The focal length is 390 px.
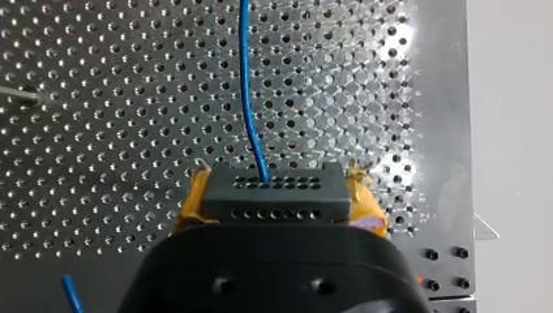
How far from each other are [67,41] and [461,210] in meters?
0.408

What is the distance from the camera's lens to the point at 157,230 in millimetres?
378

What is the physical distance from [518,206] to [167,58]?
374 millimetres

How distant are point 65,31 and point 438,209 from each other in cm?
39.3

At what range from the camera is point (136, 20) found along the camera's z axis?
0.368 metres

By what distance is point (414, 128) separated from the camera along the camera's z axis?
0.377 metres

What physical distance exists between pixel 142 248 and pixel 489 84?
0.373 m

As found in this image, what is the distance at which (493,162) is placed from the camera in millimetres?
386

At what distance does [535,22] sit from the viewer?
1.237 feet

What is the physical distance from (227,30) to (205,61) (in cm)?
3.6

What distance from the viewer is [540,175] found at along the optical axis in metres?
0.386

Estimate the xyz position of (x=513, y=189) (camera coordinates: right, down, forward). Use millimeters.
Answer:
(236, 29, 388)

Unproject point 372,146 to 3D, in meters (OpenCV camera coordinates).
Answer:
(0.094, -0.014, 0.377)

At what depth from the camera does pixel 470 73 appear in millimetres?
379

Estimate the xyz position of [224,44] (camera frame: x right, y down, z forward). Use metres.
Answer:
(-0.048, -0.111, 0.375)

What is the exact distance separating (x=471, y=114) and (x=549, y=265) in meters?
0.180

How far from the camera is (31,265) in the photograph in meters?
0.378

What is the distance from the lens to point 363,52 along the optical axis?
0.373 metres
